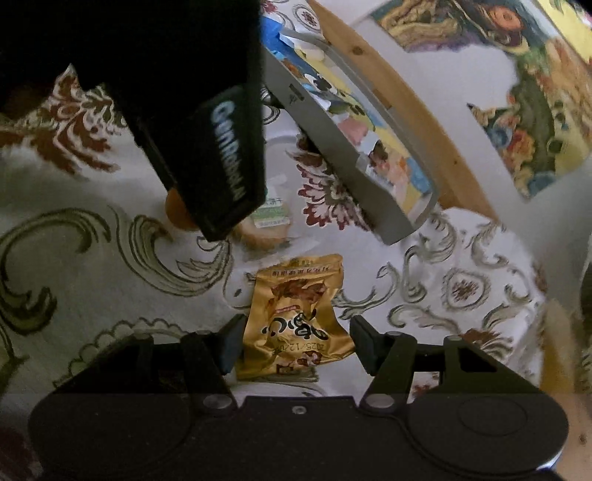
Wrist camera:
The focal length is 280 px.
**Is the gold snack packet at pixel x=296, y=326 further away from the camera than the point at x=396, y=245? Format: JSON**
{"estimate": false}

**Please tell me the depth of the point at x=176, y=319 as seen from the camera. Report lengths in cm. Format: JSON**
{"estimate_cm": 13.2}

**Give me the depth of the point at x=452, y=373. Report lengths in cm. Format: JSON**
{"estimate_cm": 6.3}

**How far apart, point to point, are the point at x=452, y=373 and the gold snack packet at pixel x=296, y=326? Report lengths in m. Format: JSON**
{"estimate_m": 0.086}

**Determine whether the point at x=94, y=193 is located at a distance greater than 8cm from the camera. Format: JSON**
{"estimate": true}

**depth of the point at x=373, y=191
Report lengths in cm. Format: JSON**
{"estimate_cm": 25.2}

